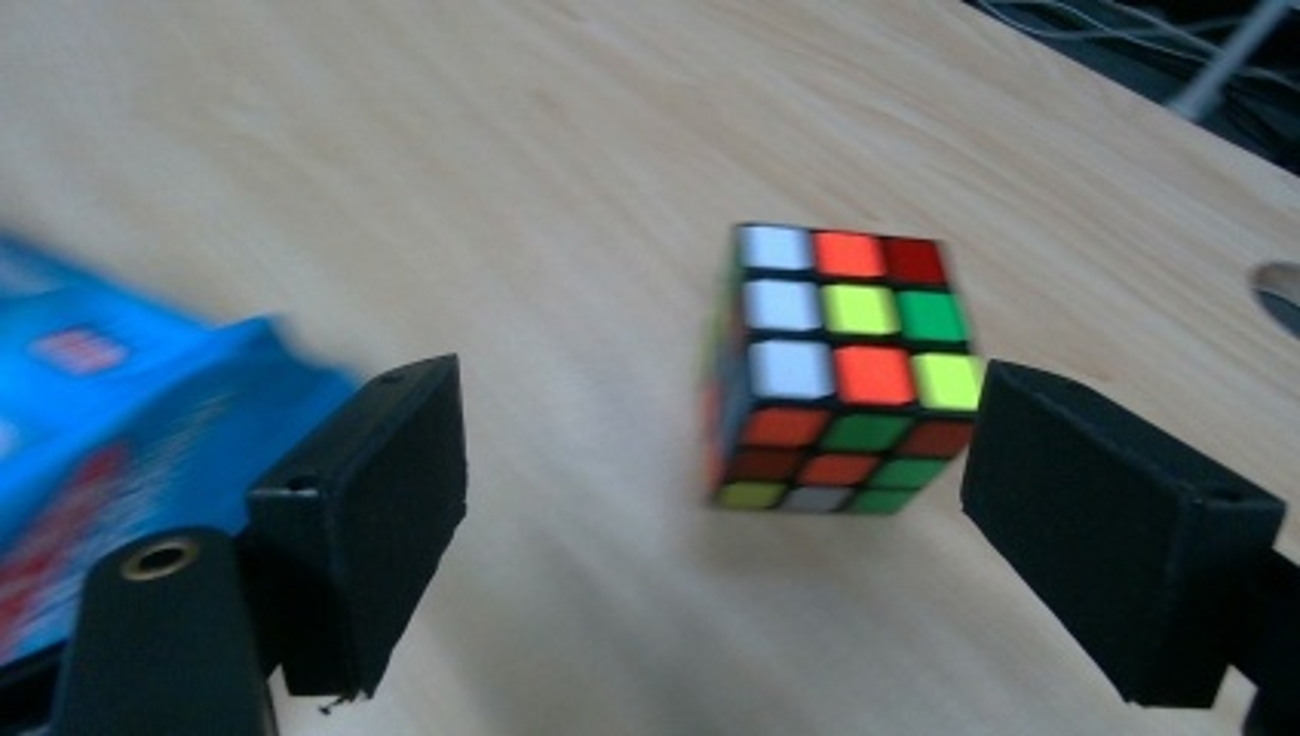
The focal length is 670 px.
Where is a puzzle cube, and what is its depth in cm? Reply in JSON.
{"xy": [847, 372], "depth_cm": 14.8}
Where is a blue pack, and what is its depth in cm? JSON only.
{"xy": [160, 406], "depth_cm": 15.9}
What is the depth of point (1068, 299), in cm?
24.8
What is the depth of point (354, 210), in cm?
23.9
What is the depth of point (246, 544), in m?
0.065
